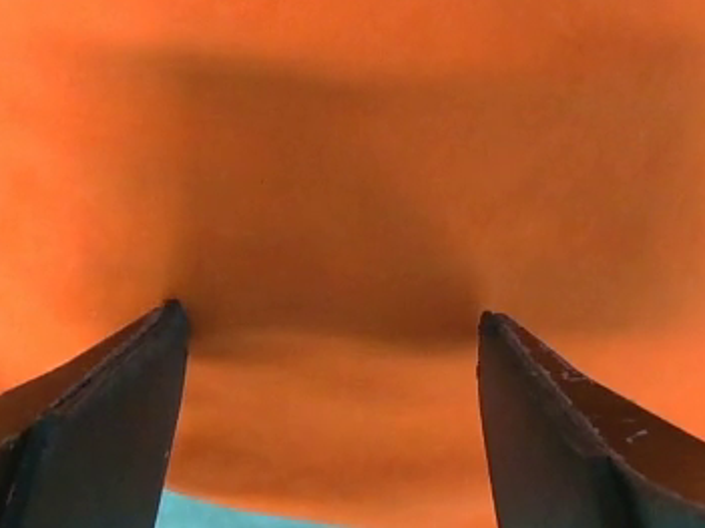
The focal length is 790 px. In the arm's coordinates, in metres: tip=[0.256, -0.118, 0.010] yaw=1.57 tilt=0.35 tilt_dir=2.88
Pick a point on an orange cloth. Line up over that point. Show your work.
Orange cloth: at (338, 47)
Going straight down, the gripper lands at: (329, 319)
Gap right in the picture ≈ 0.002 m
Gap up in the picture ≈ 0.054 m
Picture right, in the arm's axes = (cos(yaw), sin(yaw)) = (cos(1.57), sin(1.57)) = (0.001, 1.000)
Picture up, in the arm's axes = (-sin(yaw), cos(yaw)) = (-1.000, 0.001)
Move = gap right × picture right + gap up × picture up = 0.002 × (0.001, 1.000) + 0.054 × (-1.000, 0.001) = (-0.054, 0.002) m
Target = tip + move = (0.256, -0.118) + (-0.054, 0.002) = (0.202, -0.116) m
Length of the move = √((-0.054)² + 0.002²) = 0.054 m
Lined up already (within 0.02 m)? 0.054 ≥ 0.02, so no
